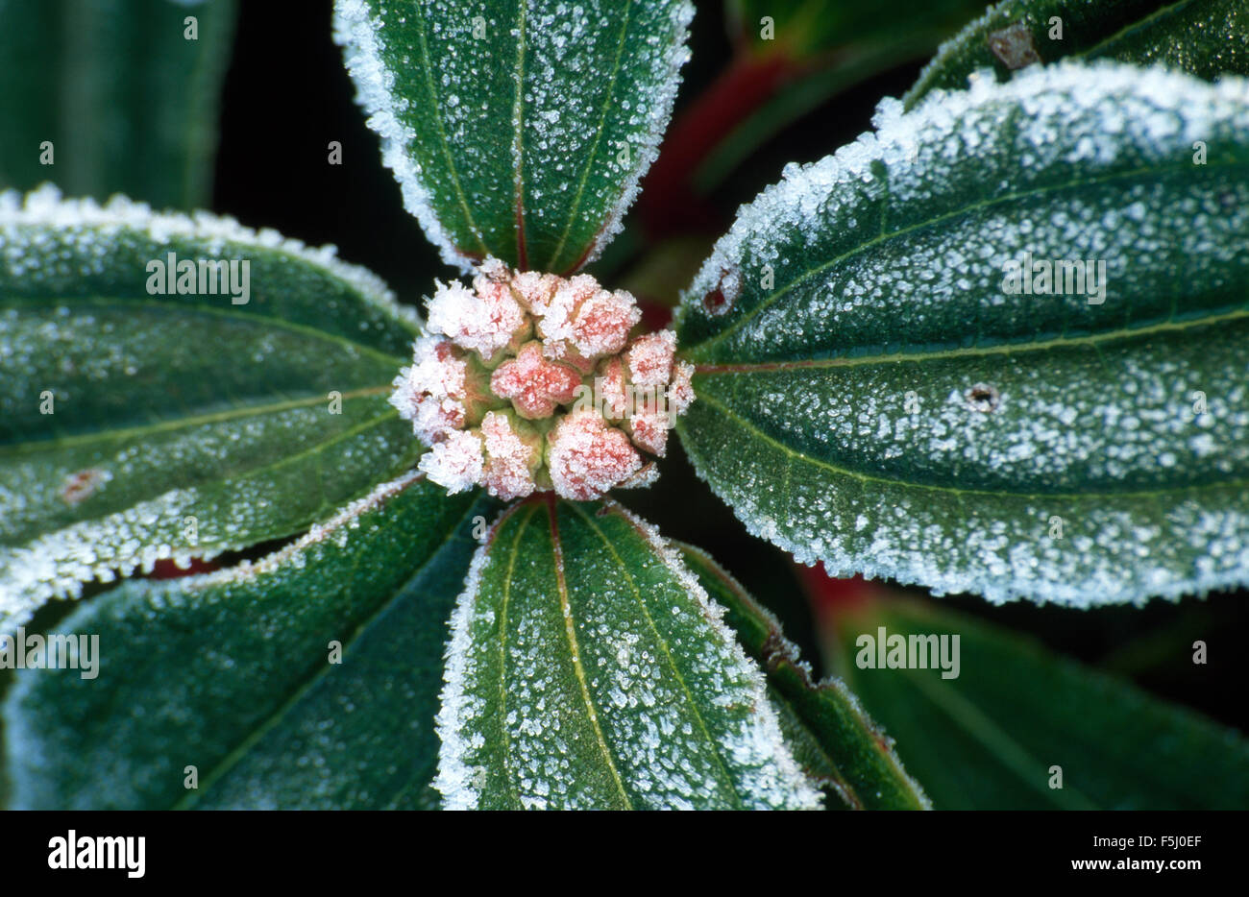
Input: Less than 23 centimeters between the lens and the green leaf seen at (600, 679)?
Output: Yes
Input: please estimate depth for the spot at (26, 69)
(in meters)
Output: I'd estimate 0.197 meters.
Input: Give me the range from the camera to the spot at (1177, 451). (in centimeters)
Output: I'd estimate 11.4 centimeters.
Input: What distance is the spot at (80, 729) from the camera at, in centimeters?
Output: 15.6 centimeters or so.
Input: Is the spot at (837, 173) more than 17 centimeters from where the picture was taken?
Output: No
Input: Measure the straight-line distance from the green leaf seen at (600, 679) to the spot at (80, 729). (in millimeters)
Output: Looks like 68 millimeters.
